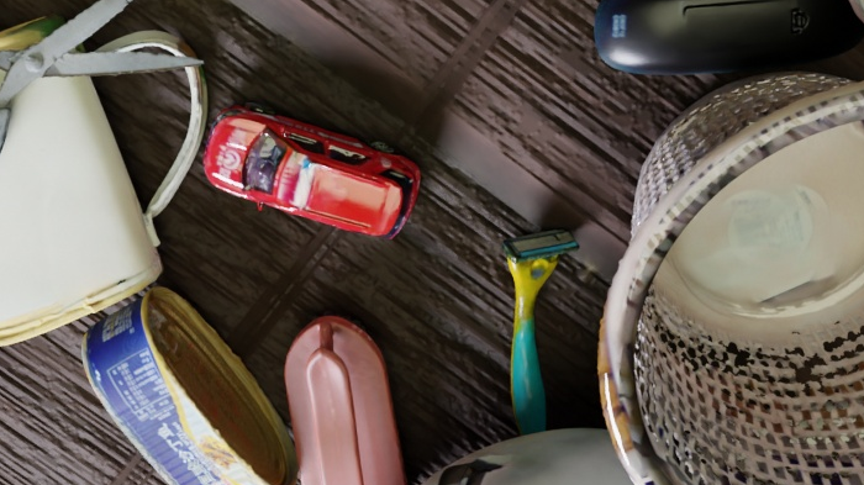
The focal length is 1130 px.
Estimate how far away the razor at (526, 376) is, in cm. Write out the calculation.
Edges: (533, 233), (542, 431)
Physical size across the view ≈ 11.3 cm
Apparent size = √((542 - 533)² + (431 - 233)²) = 198 px
Depth = focal length × physical size / apparent size = 1130 × 11.3 / 198 = 64.5 cm
